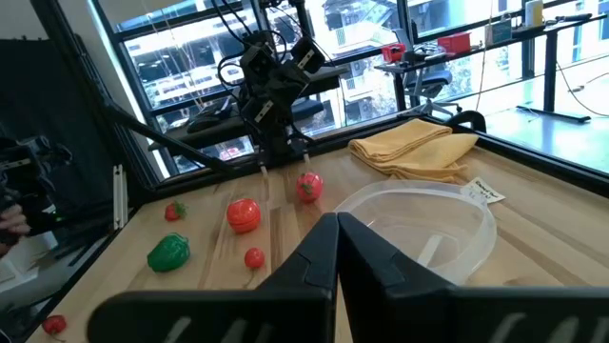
Aiming the tool tip at the green pepper without moving forward requires 21.3 centimeters to the left and 20.7 centimeters down.
The tomato at (x=309, y=182) lies ahead of the gripper tips, along the gripper axis, by 39.3 centimeters.
To line the gripper up with the tomato at (x=309, y=182), it needs to move 1.2 centimeters to the left.
